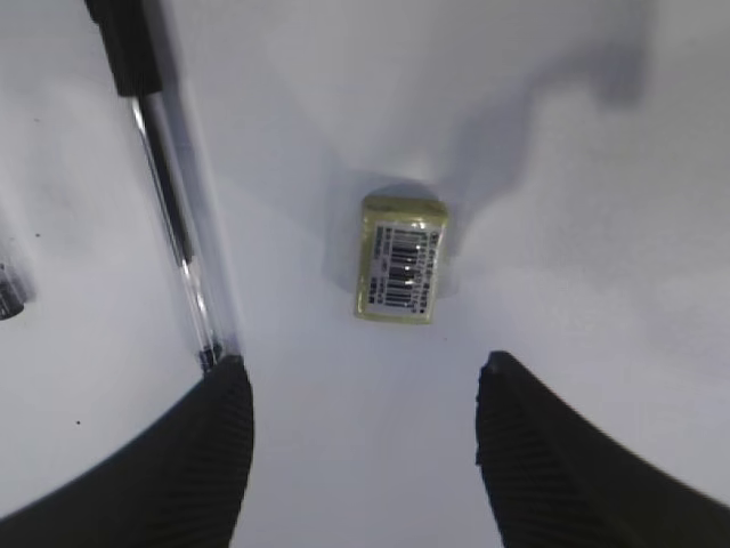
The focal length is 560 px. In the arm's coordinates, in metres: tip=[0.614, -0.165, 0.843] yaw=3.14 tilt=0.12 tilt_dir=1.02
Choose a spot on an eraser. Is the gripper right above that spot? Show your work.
Eraser: pixel (400, 272)
Going straight down, the gripper lands at: (367, 286)
Offset right in the image ≈ 0.008 m
Offset up in the image ≈ 0.005 m
Image right, in the arm's axes = (cos(yaw), sin(yaw)) = (cos(3.14), sin(3.14)) = (-1.000, 0.002)
Image up, in the arm's axes = (-sin(yaw), cos(yaw)) = (-0.002, -1.000)
Move = offset right * image right + offset up * image up = 0.008 * (-1.000, 0.002) + 0.005 * (-0.002, -1.000) = (-0.008, -0.005) m
Goal = tip + move = (0.614, -0.165) + (-0.008, -0.005) = (0.606, -0.170) m
Distance to move = sqrt((-0.008)^2 + (-0.005)^2) = 0.009 m
Lined up (within 0.02 m)? 0.009 < 0.02, so yes
